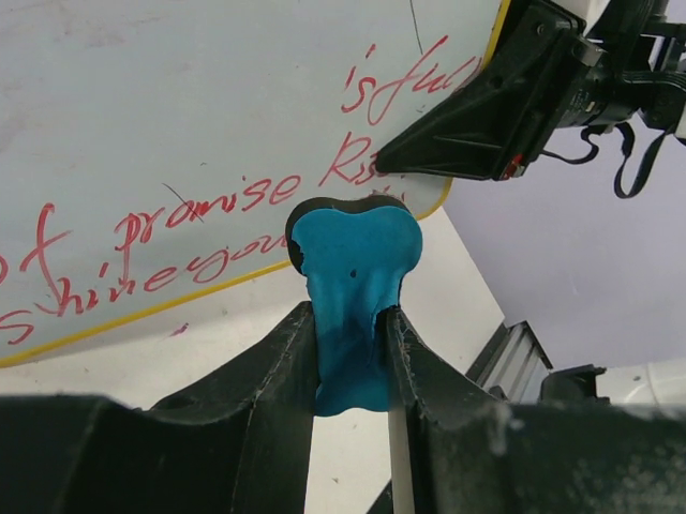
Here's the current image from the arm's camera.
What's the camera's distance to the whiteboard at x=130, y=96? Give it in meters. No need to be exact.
Measured from the camera, the whiteboard at x=130, y=96 is 0.19m away.
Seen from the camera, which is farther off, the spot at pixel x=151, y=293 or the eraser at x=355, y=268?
From the camera's viewpoint, the farther of the spot at pixel x=151, y=293 and the eraser at x=355, y=268 is the spot at pixel x=151, y=293.
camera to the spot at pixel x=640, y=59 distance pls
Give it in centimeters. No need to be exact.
From where the picture was taken, the spot at pixel x=640, y=59 is about 30cm away.
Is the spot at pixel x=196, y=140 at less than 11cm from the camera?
No.
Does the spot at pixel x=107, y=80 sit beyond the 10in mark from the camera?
No.
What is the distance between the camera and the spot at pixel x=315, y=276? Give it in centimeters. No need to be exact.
In this image, the depth of the spot at pixel x=315, y=276 is roughly 13cm.
